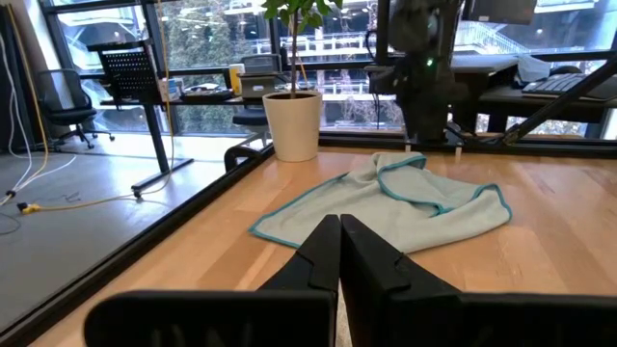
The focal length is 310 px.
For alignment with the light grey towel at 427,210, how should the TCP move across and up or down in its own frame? 159 mm right / 147 mm down
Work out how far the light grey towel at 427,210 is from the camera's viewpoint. 456 mm
